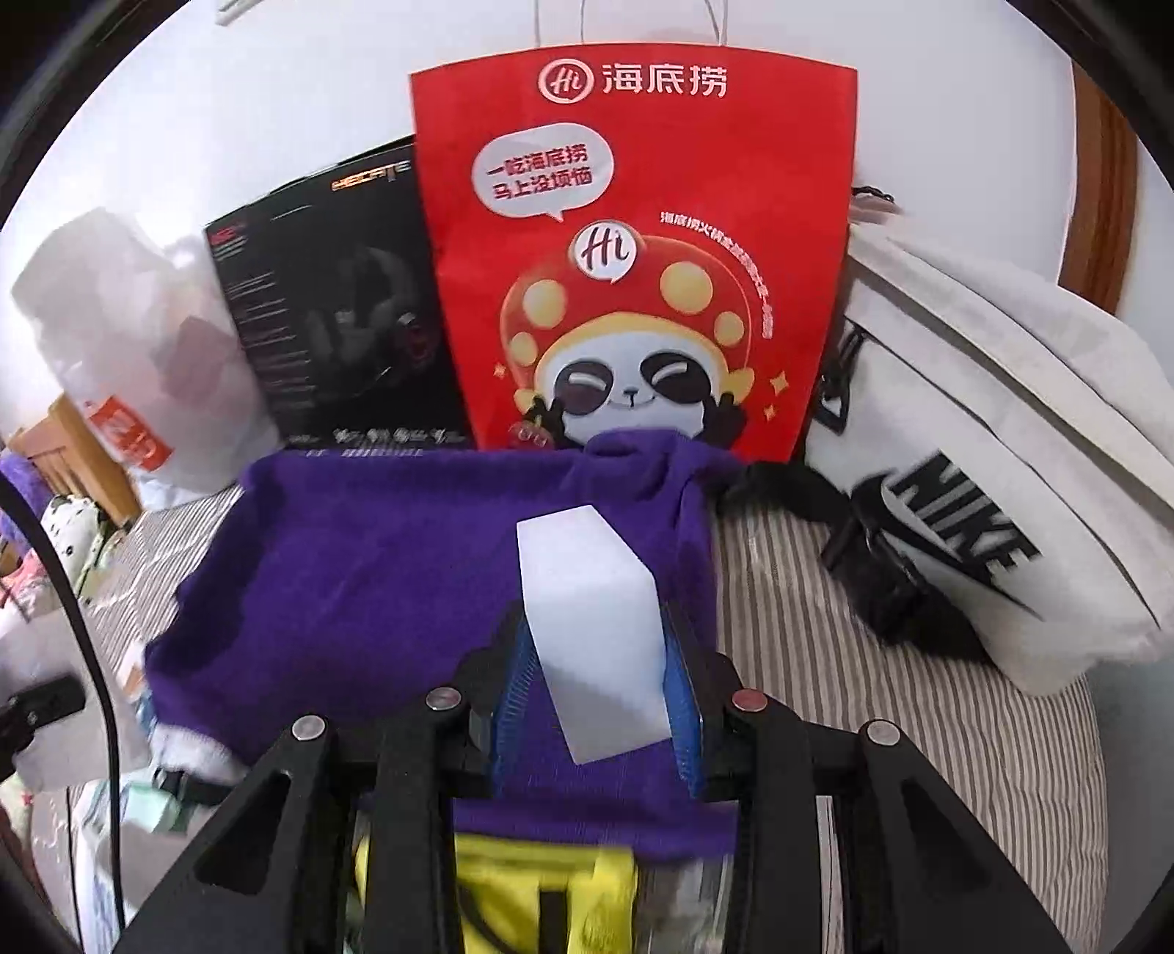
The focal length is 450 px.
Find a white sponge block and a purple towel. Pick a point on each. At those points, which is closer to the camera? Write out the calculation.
White sponge block: at (588, 594), depth ≈ 9.9 cm
Purple towel: at (344, 588), depth ≈ 25.2 cm
Depths: 9.9 < 25.2
Closer: white sponge block
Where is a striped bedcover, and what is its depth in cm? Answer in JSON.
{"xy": [768, 637], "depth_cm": 22.5}
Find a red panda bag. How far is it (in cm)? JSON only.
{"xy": [637, 213], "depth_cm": 19.8}
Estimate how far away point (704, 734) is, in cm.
7.1
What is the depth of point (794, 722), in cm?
7.1
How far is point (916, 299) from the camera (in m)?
0.169
